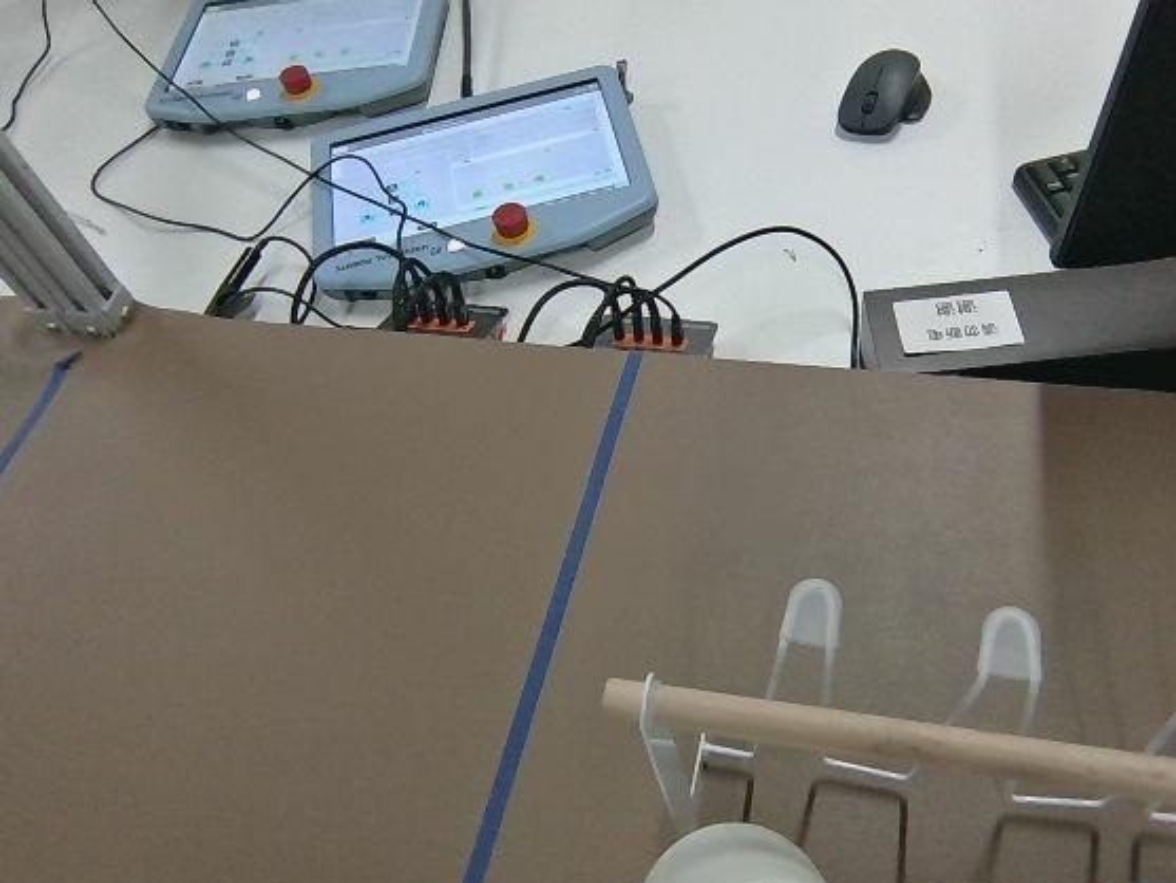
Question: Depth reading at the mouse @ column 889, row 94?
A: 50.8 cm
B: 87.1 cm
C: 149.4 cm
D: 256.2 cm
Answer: B: 87.1 cm

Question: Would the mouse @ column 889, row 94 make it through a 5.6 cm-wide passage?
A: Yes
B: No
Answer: B: No

